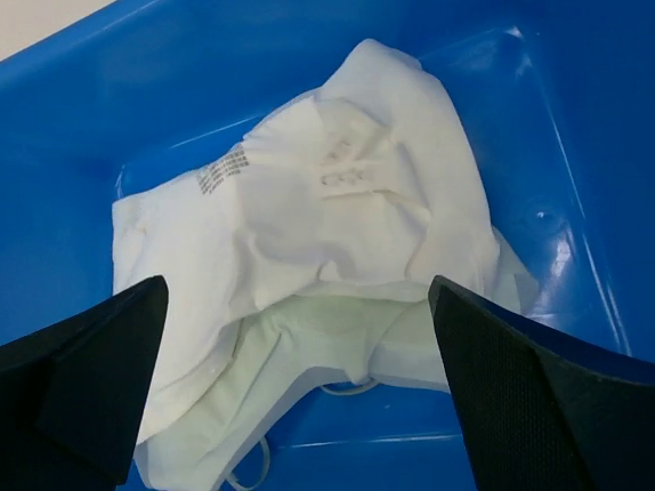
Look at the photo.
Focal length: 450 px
forward fingertip travel left to the face mask seen at (x=301, y=206):
9.5 centimetres
TCP lateral offset to the blue tub seen at (x=49, y=114):
left 15.8 centimetres
TCP to the blue tub seen at (x=49, y=114) along tool axis:
15.3 centimetres
the face mask seen at (x=301, y=206) offset from gripper (L/R):
right 0.3 centimetres
